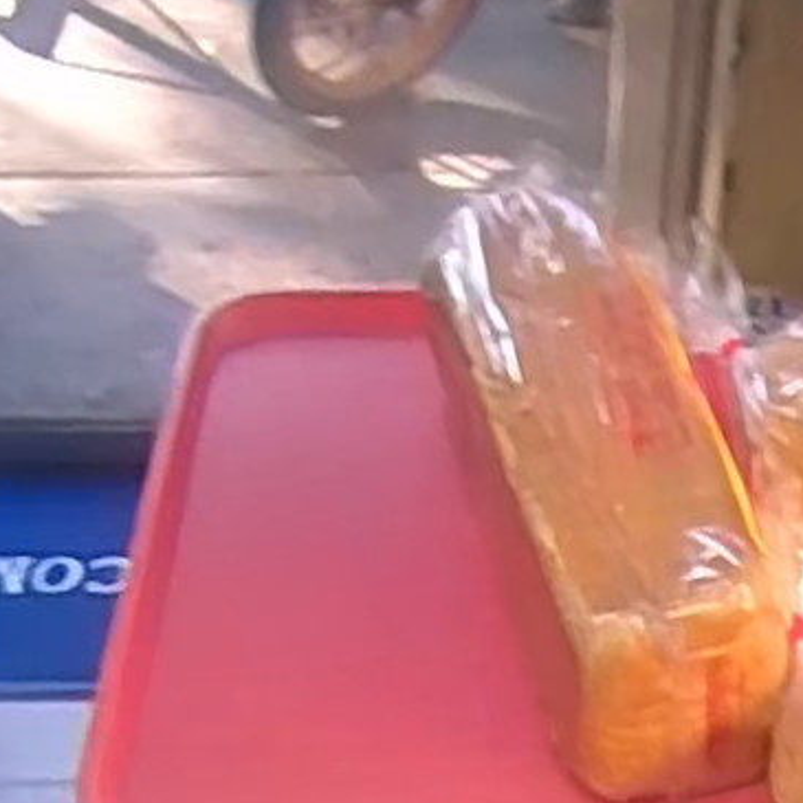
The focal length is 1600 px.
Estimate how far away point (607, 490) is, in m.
0.690
